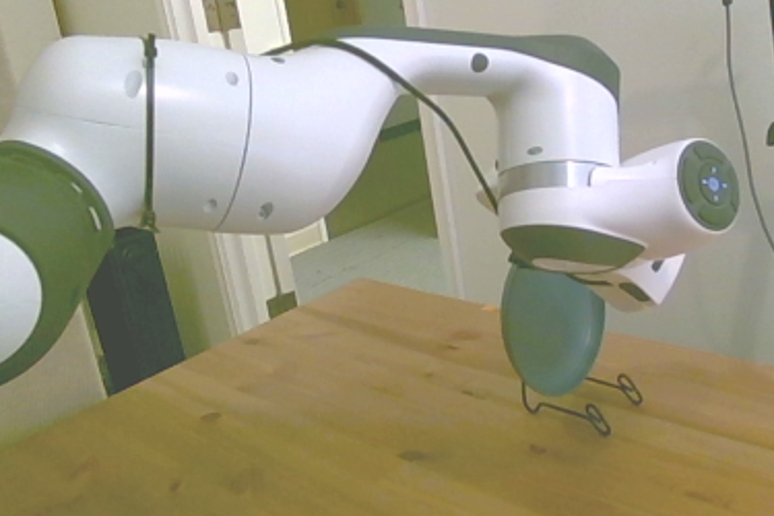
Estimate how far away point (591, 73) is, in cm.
61.2
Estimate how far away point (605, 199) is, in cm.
58.2
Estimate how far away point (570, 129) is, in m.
0.59
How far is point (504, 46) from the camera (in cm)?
59.0
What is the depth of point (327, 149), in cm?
46.2
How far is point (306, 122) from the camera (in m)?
0.45
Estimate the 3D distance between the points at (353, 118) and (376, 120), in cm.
1.9
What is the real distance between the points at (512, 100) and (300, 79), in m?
0.20
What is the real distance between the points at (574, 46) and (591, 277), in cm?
26.9
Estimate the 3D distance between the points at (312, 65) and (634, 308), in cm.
43.7
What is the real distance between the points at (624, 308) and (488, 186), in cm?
18.5
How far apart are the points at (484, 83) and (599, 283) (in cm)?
28.7
